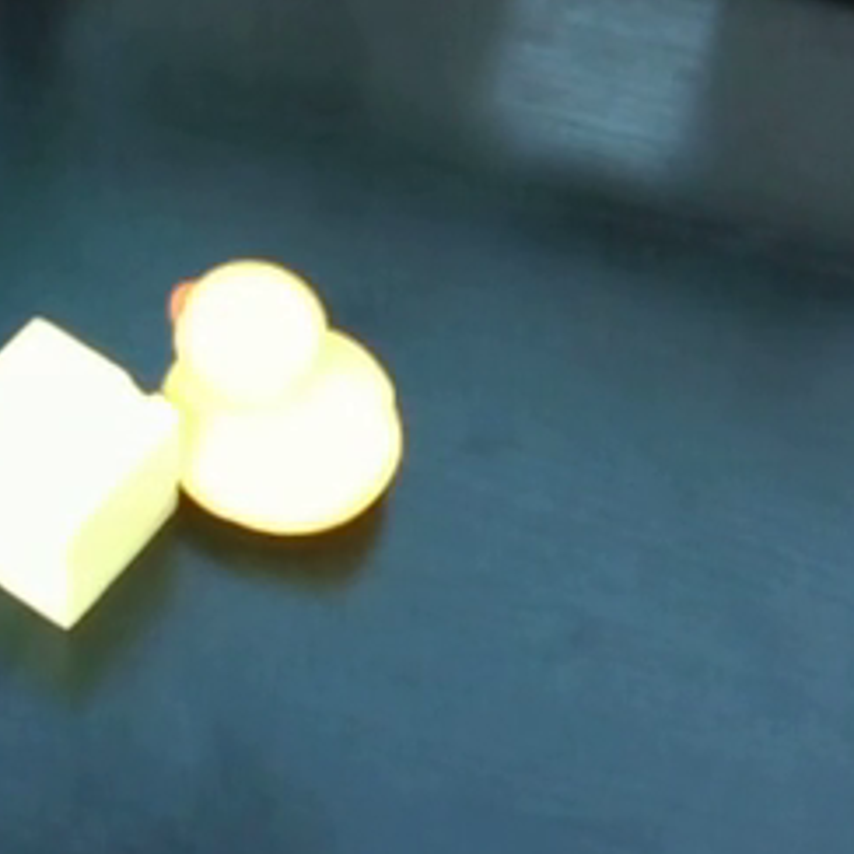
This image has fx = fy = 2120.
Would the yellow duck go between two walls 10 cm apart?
yep
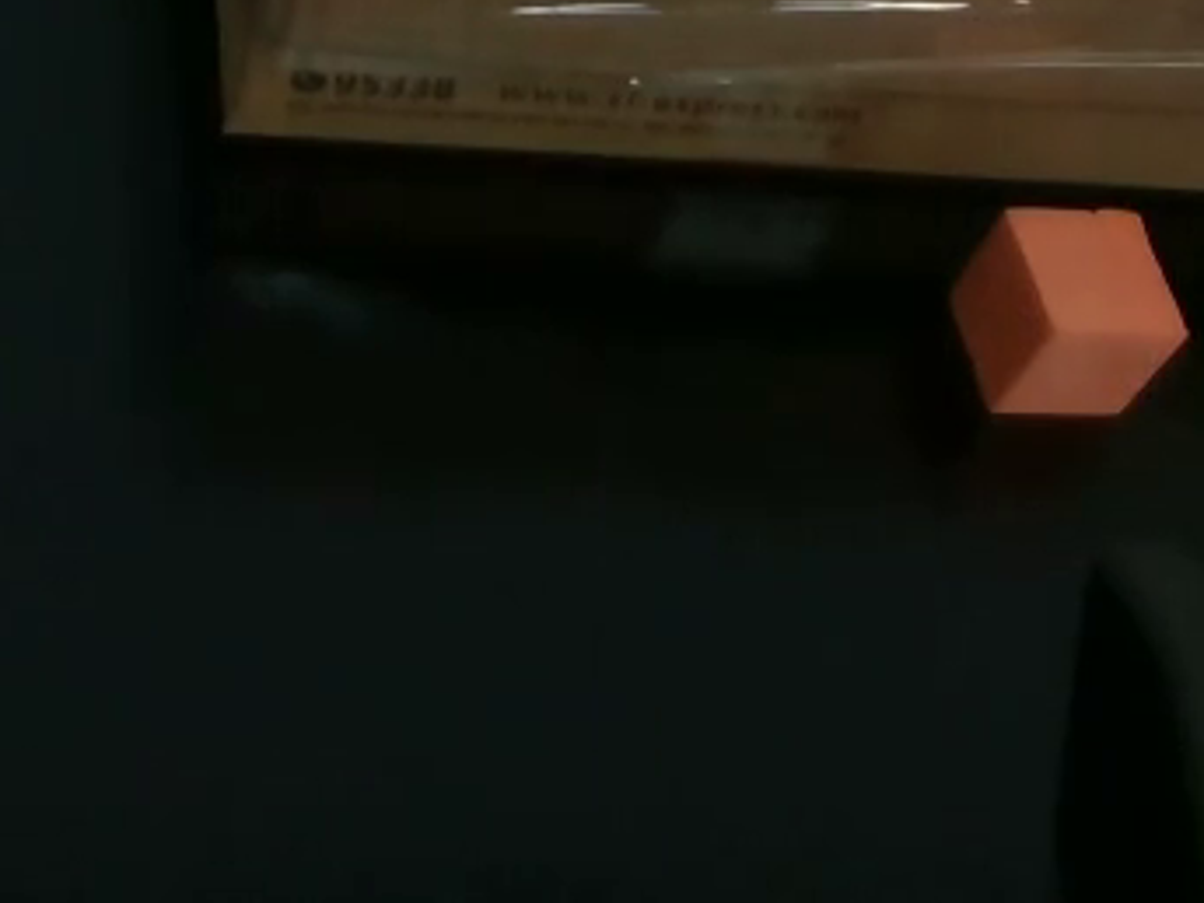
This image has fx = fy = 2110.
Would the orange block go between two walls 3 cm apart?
nope
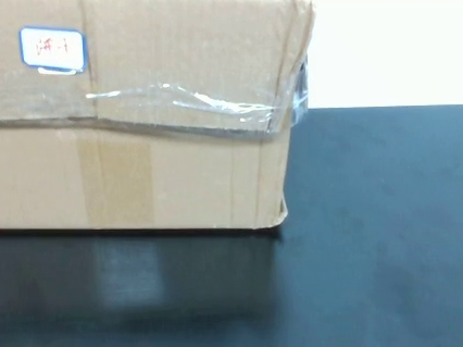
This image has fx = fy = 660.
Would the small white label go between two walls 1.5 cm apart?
nope
